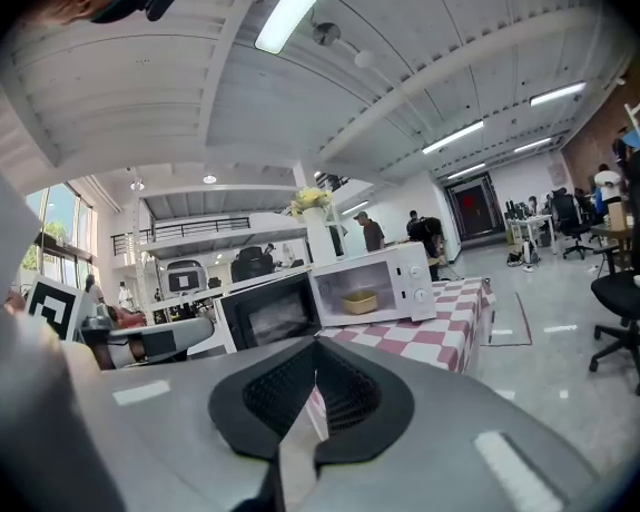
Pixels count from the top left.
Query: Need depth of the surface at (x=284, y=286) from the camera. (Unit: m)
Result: 0.529
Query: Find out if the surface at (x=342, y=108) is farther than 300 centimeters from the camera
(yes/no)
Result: No.
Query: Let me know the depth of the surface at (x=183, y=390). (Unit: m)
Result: 0.043
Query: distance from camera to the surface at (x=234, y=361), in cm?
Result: 7.0
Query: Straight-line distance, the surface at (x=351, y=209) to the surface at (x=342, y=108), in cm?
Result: 354.7
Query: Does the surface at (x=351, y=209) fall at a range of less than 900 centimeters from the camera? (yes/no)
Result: Yes.
